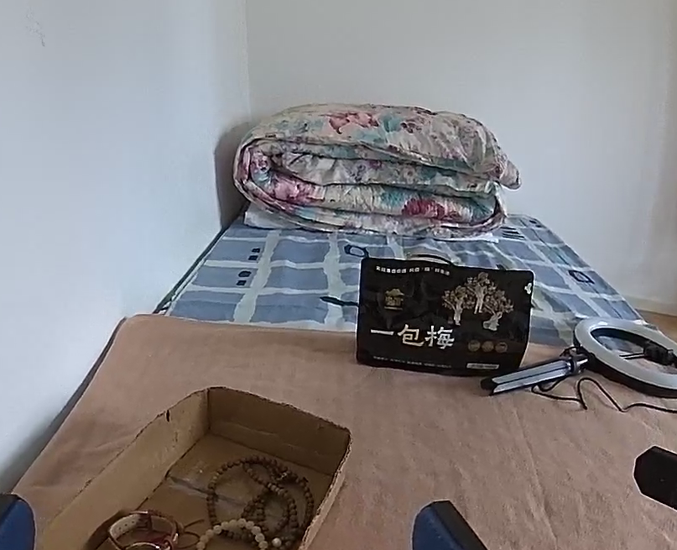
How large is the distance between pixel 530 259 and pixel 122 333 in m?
1.049

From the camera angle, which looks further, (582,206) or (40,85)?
(582,206)

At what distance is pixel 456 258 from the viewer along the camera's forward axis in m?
1.247

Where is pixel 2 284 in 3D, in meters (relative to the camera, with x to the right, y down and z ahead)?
(-0.327, -0.001, 0.435)

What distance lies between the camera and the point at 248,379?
0.646 m

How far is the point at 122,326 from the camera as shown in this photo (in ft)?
2.328

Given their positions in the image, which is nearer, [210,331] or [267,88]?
[210,331]

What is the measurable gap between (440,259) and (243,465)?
2.825 ft

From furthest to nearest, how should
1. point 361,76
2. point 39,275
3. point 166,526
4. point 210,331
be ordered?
point 361,76 → point 210,331 → point 39,275 → point 166,526

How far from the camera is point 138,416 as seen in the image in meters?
0.549

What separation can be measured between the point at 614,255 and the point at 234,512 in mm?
1934

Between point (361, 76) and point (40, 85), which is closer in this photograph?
point (40, 85)

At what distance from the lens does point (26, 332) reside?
476mm

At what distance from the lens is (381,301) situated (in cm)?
68.1

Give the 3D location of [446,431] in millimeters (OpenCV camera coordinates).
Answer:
(132, 176, 580)

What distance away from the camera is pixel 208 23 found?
114.8 cm

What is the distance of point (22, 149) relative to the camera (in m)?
0.459

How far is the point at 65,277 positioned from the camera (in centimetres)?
56.5

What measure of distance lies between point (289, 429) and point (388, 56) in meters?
1.505

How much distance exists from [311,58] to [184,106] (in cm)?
81.1

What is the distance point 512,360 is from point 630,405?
0.207m

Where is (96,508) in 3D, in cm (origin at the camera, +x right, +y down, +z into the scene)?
(-19.5, 19.1, 36.0)

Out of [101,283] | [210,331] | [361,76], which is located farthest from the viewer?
[361,76]
